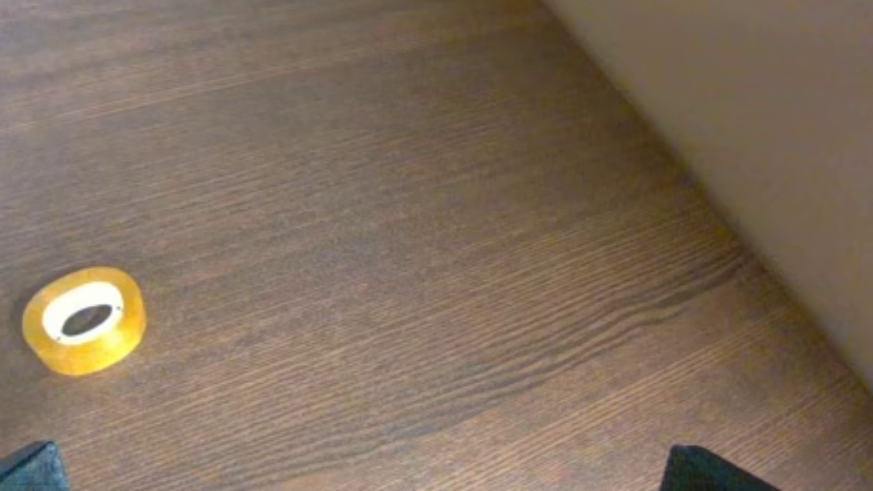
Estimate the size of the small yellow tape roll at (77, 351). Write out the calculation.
Real span ≈ 5.4 cm
Edges: (68, 274), (100, 370)
Apparent span = √((100 − 68)² + (370 − 274)²) = 101 px
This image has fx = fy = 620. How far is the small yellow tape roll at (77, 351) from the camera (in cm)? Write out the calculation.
Distance from the camera = focal length × real span ÷ apparent span = 620 × 5.4 ÷ 101 = 33.1 cm
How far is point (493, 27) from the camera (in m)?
0.528
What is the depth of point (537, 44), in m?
0.526
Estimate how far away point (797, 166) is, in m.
0.406
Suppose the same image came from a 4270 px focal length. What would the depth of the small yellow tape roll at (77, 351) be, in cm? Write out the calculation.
Distance from the camera = focal length × real span ÷ apparent span = 4270 × 5.4 ÷ 101 = 228.3 cm
